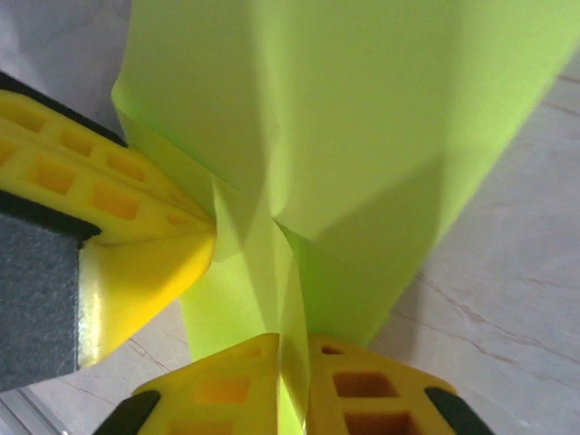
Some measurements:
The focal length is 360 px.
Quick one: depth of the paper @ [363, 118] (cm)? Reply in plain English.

Looking through the camera, the paper @ [363, 118] is about 7.2 cm away.

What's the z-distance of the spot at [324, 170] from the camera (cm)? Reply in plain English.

Seen from the camera, the spot at [324, 170] lies at a depth of 7.9 cm.

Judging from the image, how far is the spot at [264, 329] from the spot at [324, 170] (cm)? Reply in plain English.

Measured in 3D, the distance from the spot at [264, 329] to the spot at [324, 170] is 4.7 cm.

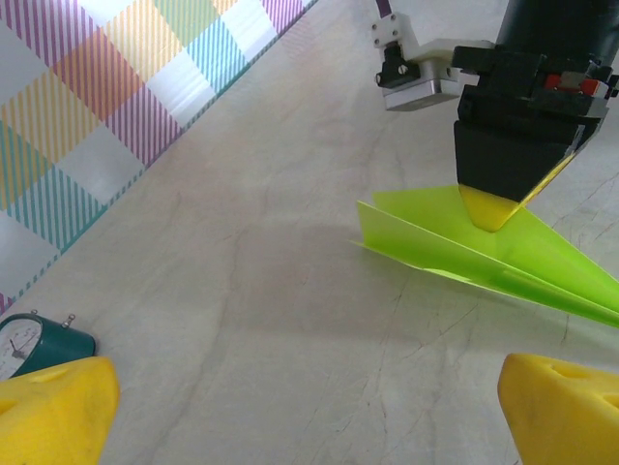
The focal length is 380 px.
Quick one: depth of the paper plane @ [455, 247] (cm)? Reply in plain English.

Looking through the camera, the paper plane @ [455, 247] is about 24.4 cm away.

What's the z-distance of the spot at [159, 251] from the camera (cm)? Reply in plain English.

Seen from the camera, the spot at [159, 251] lies at a depth of 42.8 cm.

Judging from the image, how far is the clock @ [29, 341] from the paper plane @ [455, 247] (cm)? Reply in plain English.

Measured in 3D, the distance from the clock @ [29, 341] to the paper plane @ [455, 247] is 36.3 cm.

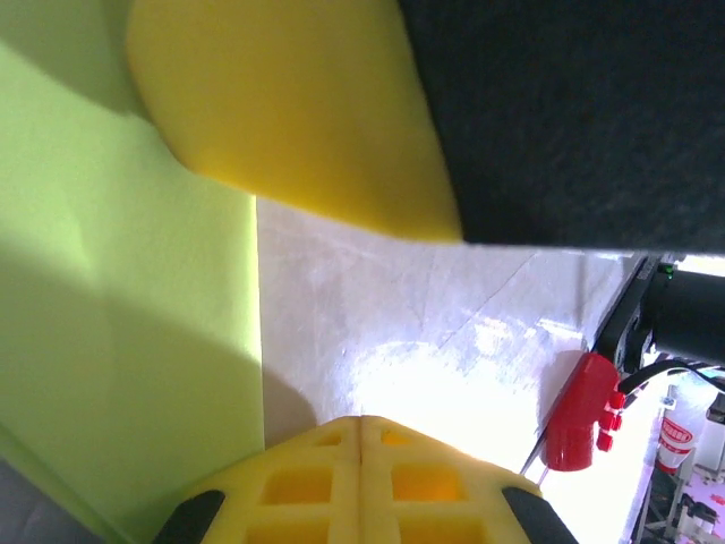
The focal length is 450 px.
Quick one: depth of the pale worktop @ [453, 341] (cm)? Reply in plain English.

Looking through the camera, the pale worktop @ [453, 341] is about 12.7 cm away.

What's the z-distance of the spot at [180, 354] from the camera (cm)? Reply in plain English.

Seen from the camera, the spot at [180, 354] lies at a depth of 6.4 cm.

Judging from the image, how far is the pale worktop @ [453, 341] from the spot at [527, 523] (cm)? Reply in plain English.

Measured in 3D, the distance from the pale worktop @ [453, 341] to the spot at [527, 523] is 7.3 cm.

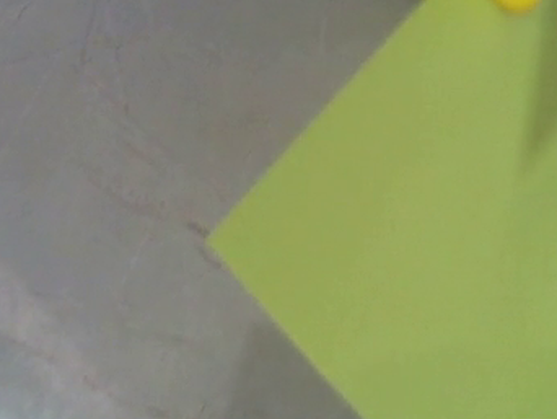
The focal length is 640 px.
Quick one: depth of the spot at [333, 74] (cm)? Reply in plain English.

Looking through the camera, the spot at [333, 74] is about 14.5 cm away.

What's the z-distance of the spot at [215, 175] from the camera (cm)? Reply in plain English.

Seen from the camera, the spot at [215, 175] lies at a depth of 14.4 cm.

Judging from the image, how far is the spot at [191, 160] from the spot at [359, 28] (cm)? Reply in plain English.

Measured in 3D, the distance from the spot at [191, 160] to the spot at [359, 28] is 4.9 cm.

